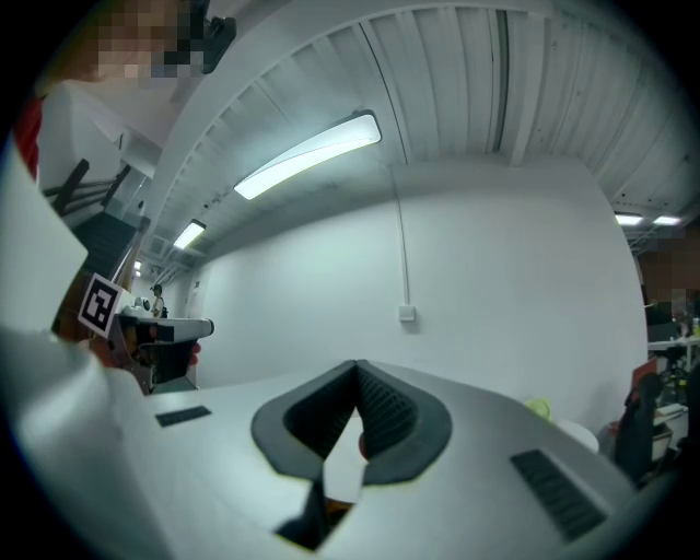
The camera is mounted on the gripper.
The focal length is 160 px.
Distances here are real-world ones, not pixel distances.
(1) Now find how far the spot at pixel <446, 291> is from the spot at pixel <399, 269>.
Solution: I'd say 314 mm.
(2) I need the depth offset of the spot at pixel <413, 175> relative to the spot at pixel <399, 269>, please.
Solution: Around 172 mm, I think.
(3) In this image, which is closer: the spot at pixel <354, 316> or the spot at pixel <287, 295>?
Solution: The spot at pixel <354, 316>.
